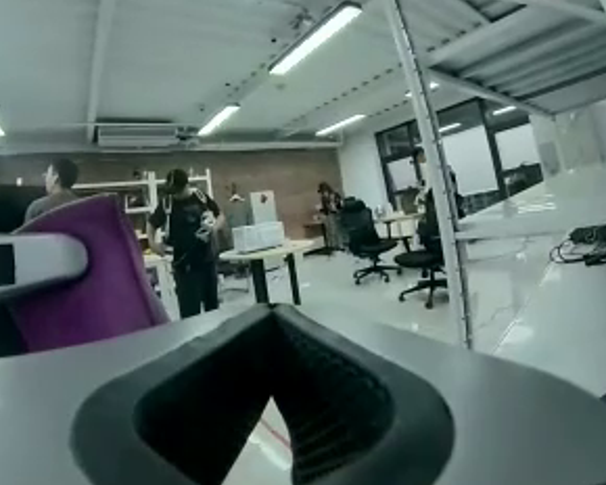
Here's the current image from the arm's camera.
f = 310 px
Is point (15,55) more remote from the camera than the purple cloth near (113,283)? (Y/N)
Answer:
Y
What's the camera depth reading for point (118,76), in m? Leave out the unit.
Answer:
2.88
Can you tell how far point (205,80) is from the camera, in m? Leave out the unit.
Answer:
3.42
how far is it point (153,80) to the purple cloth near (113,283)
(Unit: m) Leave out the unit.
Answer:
3.92
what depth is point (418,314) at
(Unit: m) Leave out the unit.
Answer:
2.87
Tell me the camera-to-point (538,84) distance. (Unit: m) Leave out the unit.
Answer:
1.03
